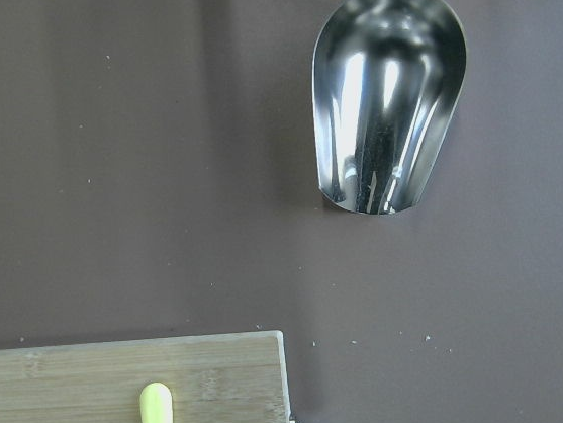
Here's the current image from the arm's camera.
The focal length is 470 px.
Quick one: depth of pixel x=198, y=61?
Approx. 353 mm.
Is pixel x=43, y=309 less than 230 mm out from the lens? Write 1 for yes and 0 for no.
0
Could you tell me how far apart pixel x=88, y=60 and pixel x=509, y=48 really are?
Approx. 312 mm.
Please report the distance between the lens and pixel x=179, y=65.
Approx. 355 mm.
